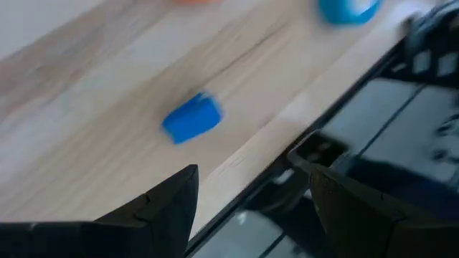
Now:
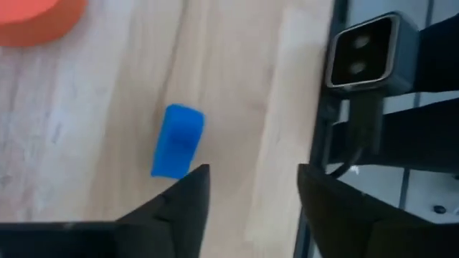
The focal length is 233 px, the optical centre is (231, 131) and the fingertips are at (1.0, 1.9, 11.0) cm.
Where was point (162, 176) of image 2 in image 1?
[168, 132]
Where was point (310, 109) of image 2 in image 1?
[268, 160]
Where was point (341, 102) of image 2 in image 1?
[287, 169]
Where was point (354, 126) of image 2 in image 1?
[284, 188]
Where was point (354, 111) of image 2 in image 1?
[291, 180]
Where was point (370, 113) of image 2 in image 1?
[300, 186]
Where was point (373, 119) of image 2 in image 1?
[299, 190]
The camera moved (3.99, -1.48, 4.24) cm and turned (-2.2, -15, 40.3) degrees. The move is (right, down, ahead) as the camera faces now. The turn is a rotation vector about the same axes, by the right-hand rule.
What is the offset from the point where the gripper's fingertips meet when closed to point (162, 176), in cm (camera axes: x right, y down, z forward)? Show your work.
In image 1: (168, 132)
Lens distortion: small
With the camera's turn undone = (168, 132) rotated by (2.2, 15, -40.3) degrees = (238, 143)
Shift in x = 238 - 162 = 76 px
Pixels from centre = 238 - 231 = 7 px
Depth = (focal length * move right - pixels from centre * move ahead) / shift = (233 * 3.99 - 7 * 4.24) / 76 = (929.67 - 29.68) / 76 = 899.99 / 76 = 11.8 cm
Right of the camera = (x - centre x) * depth / focal length = (162 - 231) * 11.8 / 233 = -3.5 cm
Down from the camera = (y - centre y) * depth / focal length = (176 - 131) * 11.8 / 233 = 2.3 cm
Offset = (right, down, depth) - fingertips = (-3.5, 2.3, 11.8) - (1.0, 1.9, 11.0) = (-4.5, 0.4, 0.8) cm
If I closed now, would that point be between the fingertips? maybe
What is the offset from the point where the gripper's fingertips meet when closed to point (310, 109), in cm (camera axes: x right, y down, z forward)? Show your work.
In image 1: (268, 160)
Lens distortion: small
With the camera's turn undone = (268, 160) rotated by (2.2, 15, -40.3) degrees = (338, 98)
Shift in x = 338 - 310 = 28 px
Pixels from centre = 338 - 231 = 107 px
Depth = (focal length * move right - pixels from centre * move ahead) / shift = (233 * 3.99 - 107 * 4.24) / 28 = (929.67 - 453.68) / 28 = 475.99 / 28 = 17.0 cm
Right of the camera = (x - centre x) * depth / focal length = (310 - 231) * 17.0 / 233 = 5.8 cm
Down from the camera = (y - centre y) * depth / focal length = (109 - 131) * 17.0 / 233 = -1.6 cm
Offset = (right, down, depth) - fingertips = (5.8, -1.6, 17.0) - (1.0, 1.9, 11.0) = (4.8, -3.5, 6.0) cm
If I closed now, would that point be between the fingertips? no
